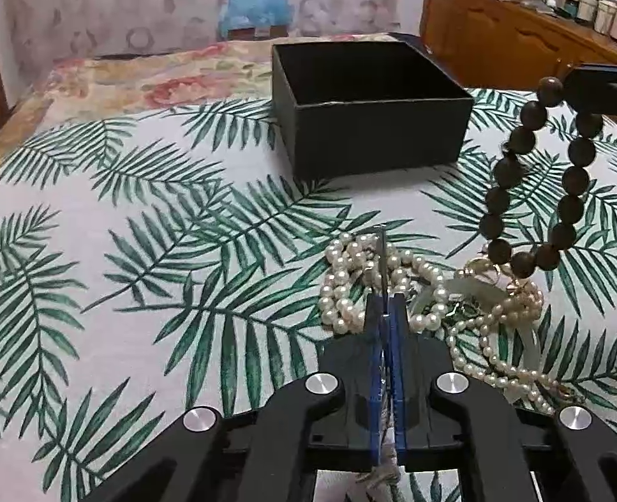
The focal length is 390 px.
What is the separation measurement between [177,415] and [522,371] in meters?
0.159

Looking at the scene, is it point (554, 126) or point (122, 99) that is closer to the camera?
point (554, 126)

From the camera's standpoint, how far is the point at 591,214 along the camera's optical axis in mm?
242

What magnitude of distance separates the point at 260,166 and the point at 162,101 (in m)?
0.888

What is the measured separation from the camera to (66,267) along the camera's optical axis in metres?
0.209

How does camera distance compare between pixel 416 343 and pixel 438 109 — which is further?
pixel 438 109

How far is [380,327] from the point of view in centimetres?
10.6

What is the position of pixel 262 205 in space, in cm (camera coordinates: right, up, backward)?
(-3.0, 2.8, -24.8)

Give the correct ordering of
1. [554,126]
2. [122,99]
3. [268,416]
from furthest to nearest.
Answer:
[122,99], [554,126], [268,416]

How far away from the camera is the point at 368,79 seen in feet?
1.111

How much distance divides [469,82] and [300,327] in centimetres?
194.1

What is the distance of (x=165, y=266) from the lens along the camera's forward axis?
21.3cm

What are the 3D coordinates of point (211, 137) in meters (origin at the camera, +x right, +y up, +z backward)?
(-0.081, 0.089, -0.303)

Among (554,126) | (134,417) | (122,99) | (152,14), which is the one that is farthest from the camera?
(152,14)

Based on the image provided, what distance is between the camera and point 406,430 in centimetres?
7.4

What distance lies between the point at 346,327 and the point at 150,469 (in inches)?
5.14

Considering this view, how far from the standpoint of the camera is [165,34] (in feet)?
5.717

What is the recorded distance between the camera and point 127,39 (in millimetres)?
1701

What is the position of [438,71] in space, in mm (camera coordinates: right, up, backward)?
(100, 143, -277)

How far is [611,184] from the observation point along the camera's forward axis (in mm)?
269

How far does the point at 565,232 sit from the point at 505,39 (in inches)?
67.04

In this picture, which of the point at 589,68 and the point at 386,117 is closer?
the point at 589,68

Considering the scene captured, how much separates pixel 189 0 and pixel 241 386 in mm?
2071
